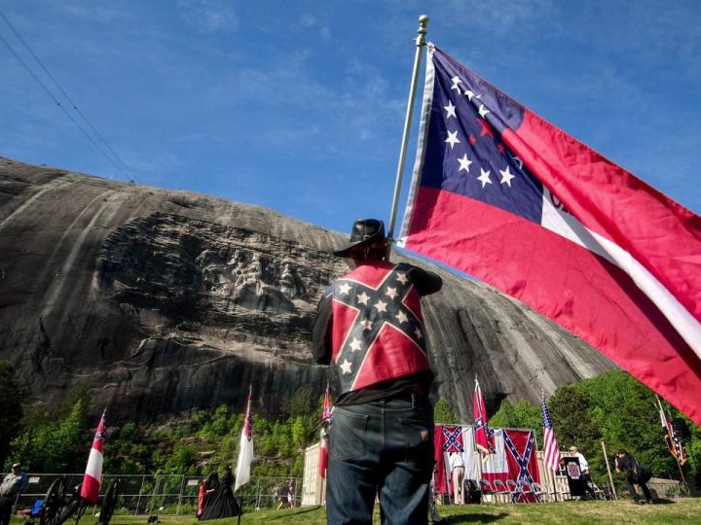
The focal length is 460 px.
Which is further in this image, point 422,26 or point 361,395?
point 422,26

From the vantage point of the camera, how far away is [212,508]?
16798mm

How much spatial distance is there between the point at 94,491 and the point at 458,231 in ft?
41.2

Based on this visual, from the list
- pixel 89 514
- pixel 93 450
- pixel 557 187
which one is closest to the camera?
pixel 557 187

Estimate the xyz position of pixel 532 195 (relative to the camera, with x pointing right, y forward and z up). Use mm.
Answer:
(1887, 4640, 691)

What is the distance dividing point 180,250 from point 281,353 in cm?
1816

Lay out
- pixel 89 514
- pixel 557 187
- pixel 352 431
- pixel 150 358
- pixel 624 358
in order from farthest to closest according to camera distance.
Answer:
pixel 150 358 > pixel 89 514 > pixel 557 187 > pixel 624 358 > pixel 352 431

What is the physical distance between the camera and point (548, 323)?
7041 centimetres

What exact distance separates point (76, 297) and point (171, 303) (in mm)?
8861

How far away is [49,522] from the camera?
14.0 meters

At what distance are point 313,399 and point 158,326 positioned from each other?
1780 cm

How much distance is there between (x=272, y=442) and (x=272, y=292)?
750 inches

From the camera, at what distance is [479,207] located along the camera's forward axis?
4740 mm

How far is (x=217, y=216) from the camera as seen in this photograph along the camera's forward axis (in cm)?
6479

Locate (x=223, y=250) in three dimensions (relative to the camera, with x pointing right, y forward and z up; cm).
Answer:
(-1592, 5903, 154)

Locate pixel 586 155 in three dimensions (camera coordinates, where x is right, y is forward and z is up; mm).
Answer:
(2246, 4218, 1022)

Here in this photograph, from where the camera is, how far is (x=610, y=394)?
5204 centimetres

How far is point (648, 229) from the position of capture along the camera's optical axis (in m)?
3.55

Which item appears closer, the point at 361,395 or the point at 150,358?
the point at 361,395

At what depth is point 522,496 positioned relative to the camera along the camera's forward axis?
67.4 feet

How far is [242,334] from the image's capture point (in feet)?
171

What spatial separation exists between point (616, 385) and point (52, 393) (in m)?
58.2

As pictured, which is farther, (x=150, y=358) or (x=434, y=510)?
(x=150, y=358)
